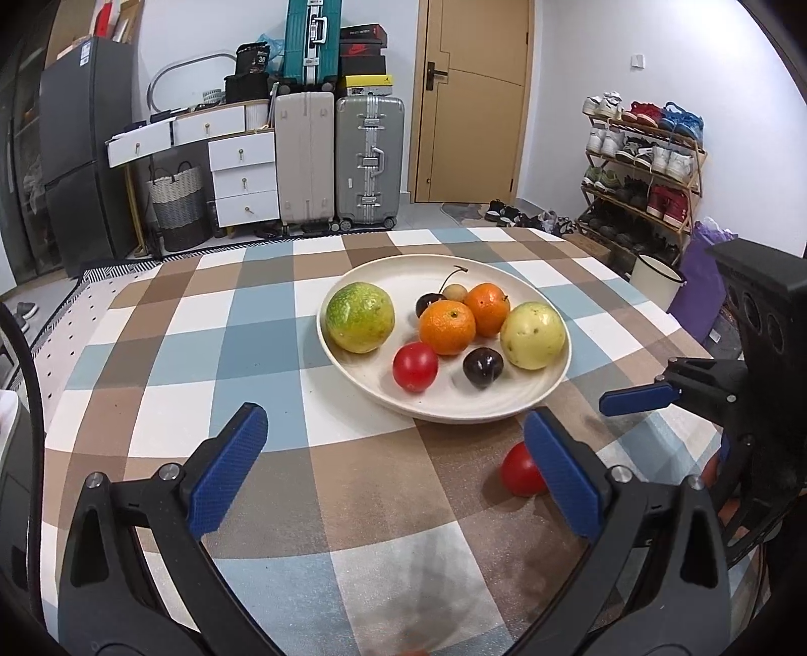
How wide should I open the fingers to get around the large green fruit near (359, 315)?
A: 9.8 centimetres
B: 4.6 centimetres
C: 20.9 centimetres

B

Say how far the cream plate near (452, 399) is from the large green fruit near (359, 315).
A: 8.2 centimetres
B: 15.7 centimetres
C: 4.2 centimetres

A

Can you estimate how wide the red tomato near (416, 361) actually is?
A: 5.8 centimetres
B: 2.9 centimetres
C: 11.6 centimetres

B

